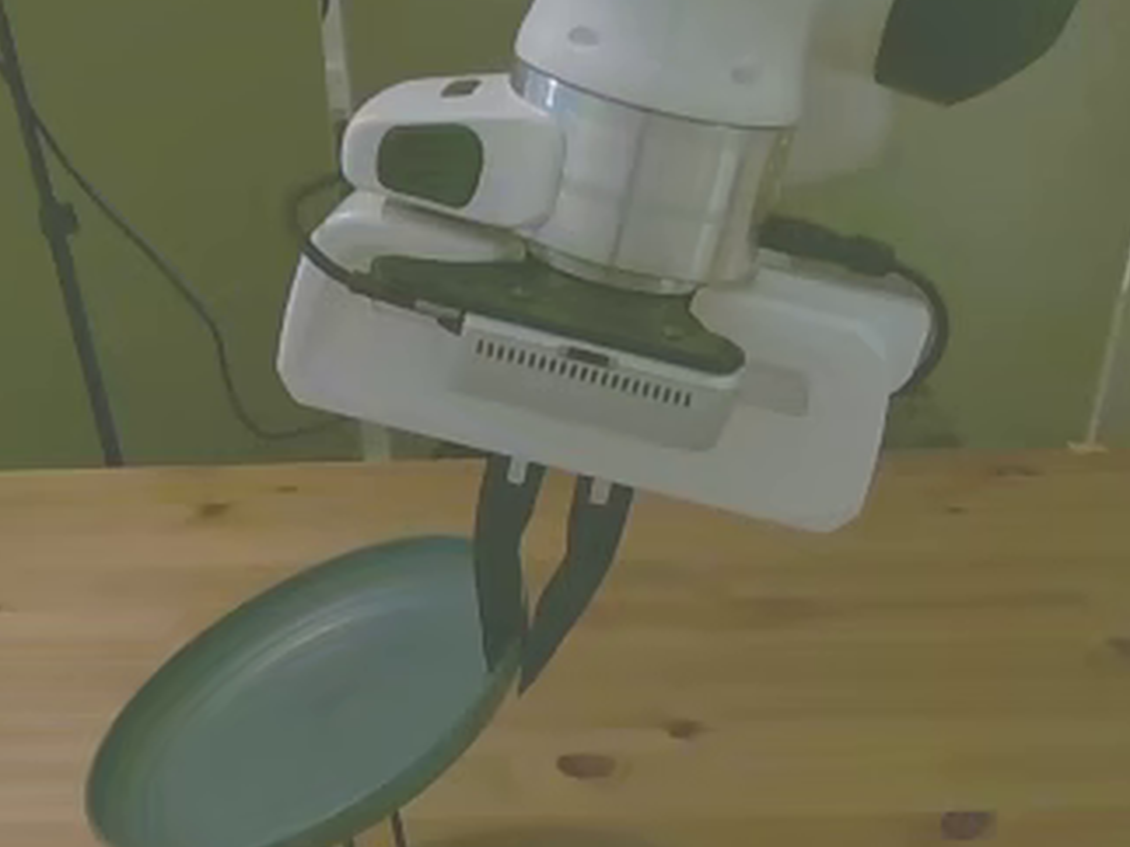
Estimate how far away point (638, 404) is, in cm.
44.4
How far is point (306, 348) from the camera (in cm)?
45.0
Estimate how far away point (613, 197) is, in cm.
38.9
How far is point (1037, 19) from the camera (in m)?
0.44
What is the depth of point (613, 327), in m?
0.44
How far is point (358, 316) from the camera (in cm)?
44.4
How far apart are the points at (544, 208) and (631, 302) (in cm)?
4.0
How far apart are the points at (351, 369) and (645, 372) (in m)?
0.10
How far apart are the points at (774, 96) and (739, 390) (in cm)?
9.2
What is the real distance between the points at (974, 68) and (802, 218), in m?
0.08
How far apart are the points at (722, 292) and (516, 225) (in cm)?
6.7
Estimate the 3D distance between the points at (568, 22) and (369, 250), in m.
0.09
